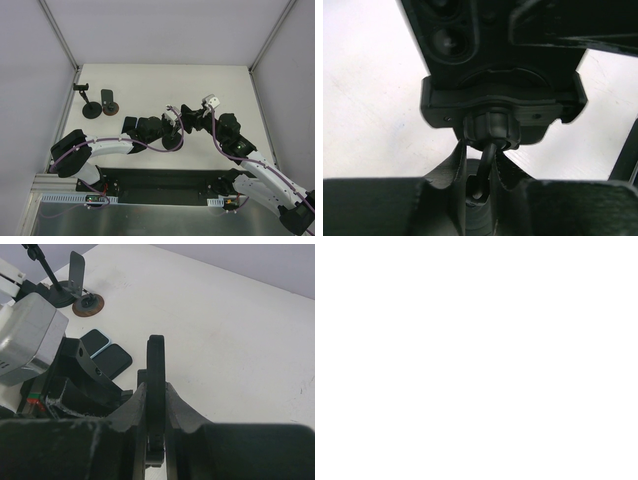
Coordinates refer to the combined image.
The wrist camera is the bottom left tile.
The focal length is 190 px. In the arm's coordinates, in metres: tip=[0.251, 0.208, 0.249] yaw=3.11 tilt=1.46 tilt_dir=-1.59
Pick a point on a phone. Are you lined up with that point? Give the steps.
Phone: pixel (156, 357)
Where the gripper would land if it went straight down: (156, 387)
Offset right in the picture ≈ 0.003 m
Offset up in the picture ≈ 0.007 m
Picture right, in the arm's axes = (cos(yaw), sin(yaw)) = (cos(3.11), sin(3.11)) = (-1.000, 0.032)
Picture up, in the arm's axes = (-sin(yaw), cos(yaw)) = (-0.032, -1.000)
Move = offset right × picture right + offset up × picture up = 0.003 × (-1.000, 0.032) + 0.007 × (-0.032, -1.000) = (-0.003, -0.007) m
Target = tip + move = (0.251, 0.208) + (-0.003, -0.007) = (0.248, 0.201) m
Distance to move = √((-0.003)² + (-0.007)²) = 0.008 m
Lined up (within 0.02 m)? 0.008 < 0.02, so yes
